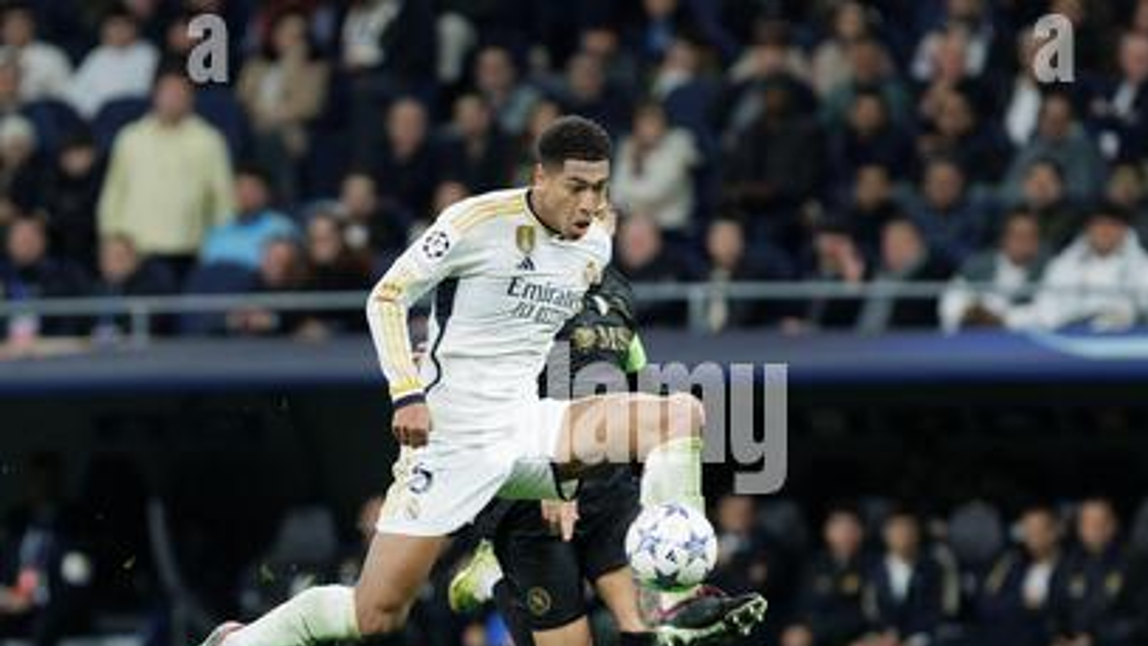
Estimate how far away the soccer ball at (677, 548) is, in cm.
1251.6
